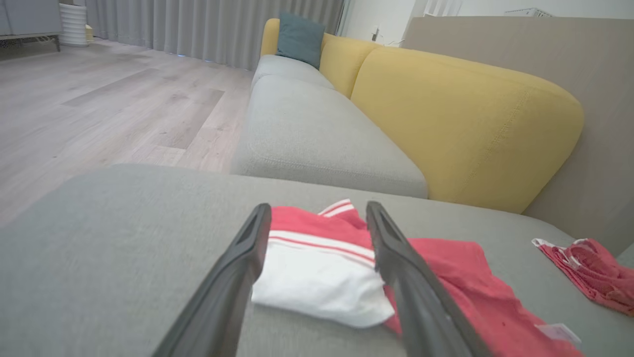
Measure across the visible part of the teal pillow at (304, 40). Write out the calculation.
Actual span ≈ 43.5 cm
Opposite edges: (278, 37), (321, 43)
Apparent span = √((321 - 278)² + (43 - 37)²) = 43 px
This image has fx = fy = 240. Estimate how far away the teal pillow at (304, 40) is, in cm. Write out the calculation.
Depth = focal length · actual span / apparent span = 240 · 43.5 / 43 = 242.8 cm
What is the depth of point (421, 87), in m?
0.90
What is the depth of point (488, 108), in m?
0.63
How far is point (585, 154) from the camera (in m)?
0.64
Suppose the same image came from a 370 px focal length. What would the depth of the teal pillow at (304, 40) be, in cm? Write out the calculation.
Depth = focal length · actual span / apparent span = 370 · 43.5 / 43 = 374.3 cm
